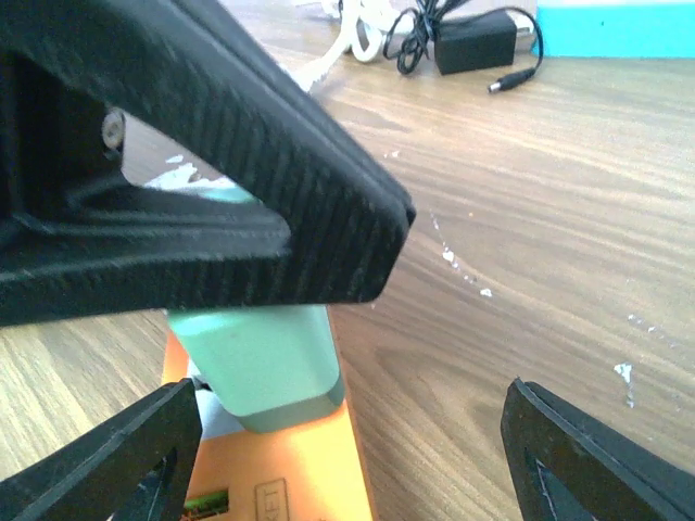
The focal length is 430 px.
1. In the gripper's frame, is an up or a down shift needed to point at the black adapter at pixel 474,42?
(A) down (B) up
B
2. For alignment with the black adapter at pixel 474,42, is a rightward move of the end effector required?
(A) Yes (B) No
A
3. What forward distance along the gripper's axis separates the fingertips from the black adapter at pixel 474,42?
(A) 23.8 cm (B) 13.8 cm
A
